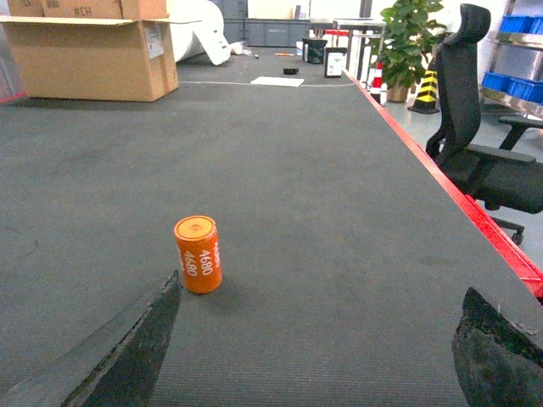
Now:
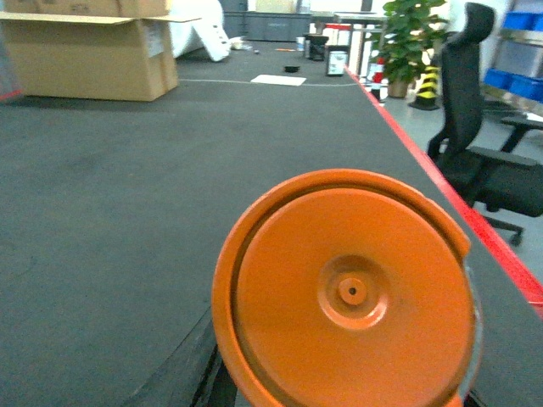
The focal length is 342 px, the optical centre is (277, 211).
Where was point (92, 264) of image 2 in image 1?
[92, 247]
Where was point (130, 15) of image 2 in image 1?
[131, 17]
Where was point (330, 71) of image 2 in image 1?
[328, 73]
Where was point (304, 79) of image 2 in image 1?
[302, 80]
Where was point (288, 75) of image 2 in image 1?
[287, 77]
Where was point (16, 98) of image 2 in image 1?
[20, 100]
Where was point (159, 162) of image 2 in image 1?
[159, 156]
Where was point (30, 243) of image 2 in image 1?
[32, 229]
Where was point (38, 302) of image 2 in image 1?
[40, 280]
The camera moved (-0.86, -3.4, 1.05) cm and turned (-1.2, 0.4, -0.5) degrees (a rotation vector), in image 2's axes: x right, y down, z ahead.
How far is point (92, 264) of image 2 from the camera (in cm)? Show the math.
Match in image 1: (92, 247)
Lens distortion: small
Without the rotation = (92, 247) rotated by (1.2, -0.4, 0.5) degrees = (89, 238)
Parallax in y = 238 - 264 = -26 px
Pixels from centre = 238 - 211 = 27 px
Depth = (focal length * move down - pixels from centre * move ahead) / parallax = (342 * (-3.4) - 27 * 1.05) / (-26) = (-1162.8 - 28.35) / (-26) = -1191.15 / (-26) = 45.8 cm
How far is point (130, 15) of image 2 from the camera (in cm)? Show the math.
Match in image 1: (131, 17)
Lens distortion: small
Without the rotation = (131, 17) rotated by (1.2, -0.4, 0.5) degrees = (128, 6)
Parallax in y = 6 - 15 = -9 px, too small to triangulate
Depth by eye ~ 101.5 cm
